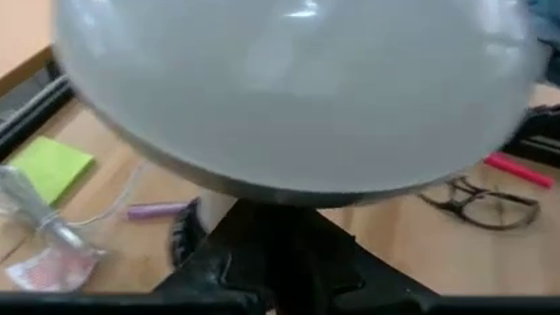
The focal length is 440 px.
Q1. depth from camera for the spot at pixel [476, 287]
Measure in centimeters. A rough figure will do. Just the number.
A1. 41

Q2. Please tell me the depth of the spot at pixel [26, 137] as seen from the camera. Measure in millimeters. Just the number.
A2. 455

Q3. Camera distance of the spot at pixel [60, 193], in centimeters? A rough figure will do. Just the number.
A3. 41

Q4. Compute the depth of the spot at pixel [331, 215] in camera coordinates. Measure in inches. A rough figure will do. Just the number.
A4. 17

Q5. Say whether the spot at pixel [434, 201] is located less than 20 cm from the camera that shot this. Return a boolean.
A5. false

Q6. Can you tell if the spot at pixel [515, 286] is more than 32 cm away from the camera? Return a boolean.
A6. true

